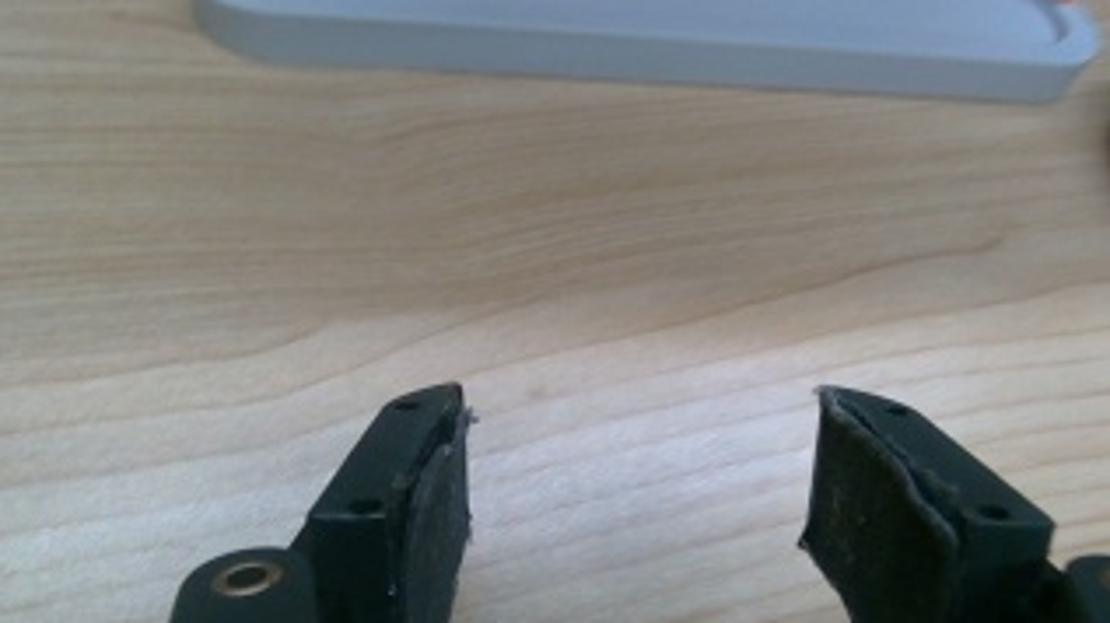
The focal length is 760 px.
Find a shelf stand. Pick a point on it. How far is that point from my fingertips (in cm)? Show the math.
Where the fingertips would meet: at (632, 453), depth ~ 11.4 cm
Shelf stand: at (649, 33), depth ~ 18.5 cm
Ahead = object depth - fingertip depth = 18.5 - 11.4 = 7.1 cm
Right of the fingertips ~ 1.0 cm
Down from the fingertips ~ -9.8 cm
Straight-line distance = sqrt(ahead**2 + right**2 + down**2) = sqrt(7.1**2 + 1.0**2 + (-9.8)**2) = 12.1 cm
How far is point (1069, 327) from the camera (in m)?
0.170
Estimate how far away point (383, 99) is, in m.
0.173
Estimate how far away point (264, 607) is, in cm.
6.5
